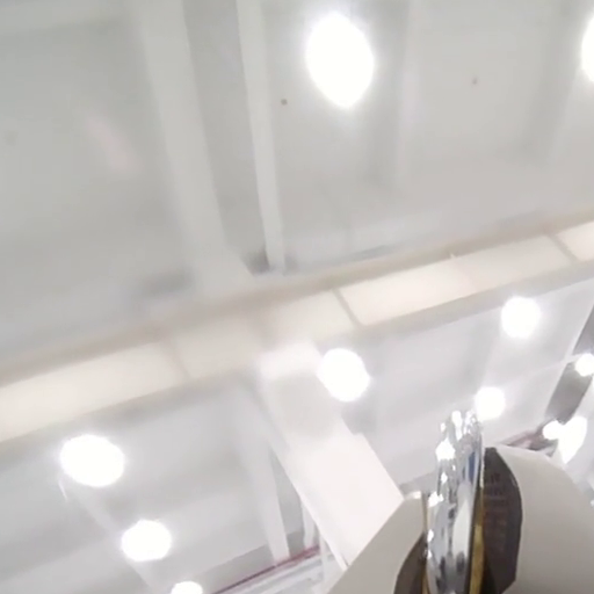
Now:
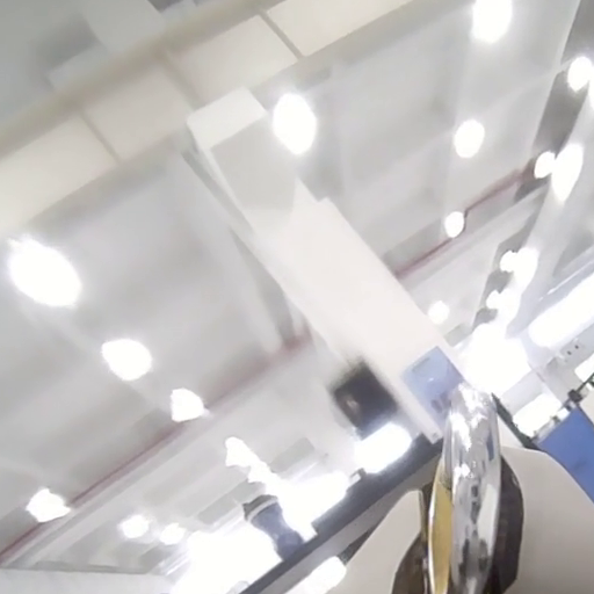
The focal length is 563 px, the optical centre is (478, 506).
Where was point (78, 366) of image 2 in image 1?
[92, 542]
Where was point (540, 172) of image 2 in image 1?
[548, 435]
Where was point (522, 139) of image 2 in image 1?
[535, 409]
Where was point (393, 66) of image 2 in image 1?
[436, 341]
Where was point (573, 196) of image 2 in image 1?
[577, 458]
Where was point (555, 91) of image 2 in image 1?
[565, 375]
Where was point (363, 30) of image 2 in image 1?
[416, 312]
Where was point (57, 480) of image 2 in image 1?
out of view
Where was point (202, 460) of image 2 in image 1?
out of view
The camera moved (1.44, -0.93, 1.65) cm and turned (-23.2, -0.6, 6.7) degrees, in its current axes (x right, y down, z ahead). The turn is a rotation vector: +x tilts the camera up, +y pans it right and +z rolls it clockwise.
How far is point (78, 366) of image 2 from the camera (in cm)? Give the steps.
Same point in image 1: (92, 542)
Lens distortion: too large to triangulate
Depth ≈ 403.6 cm
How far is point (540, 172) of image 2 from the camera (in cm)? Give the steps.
Same point in image 1: (548, 435)
Lens distortion: too large to triangulate
Depth ≈ 532.8 cm
